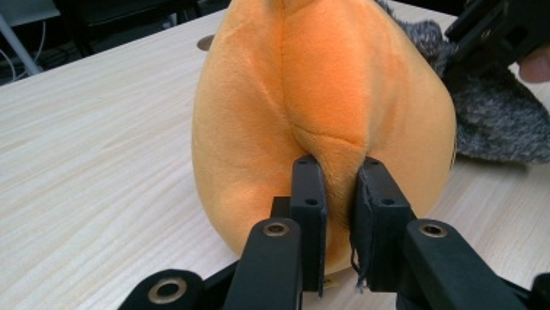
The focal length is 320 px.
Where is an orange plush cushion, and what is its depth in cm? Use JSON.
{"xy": [322, 88], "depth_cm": 9.1}
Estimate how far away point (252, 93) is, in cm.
9.7
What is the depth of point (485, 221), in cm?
18.8
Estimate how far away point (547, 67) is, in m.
0.154
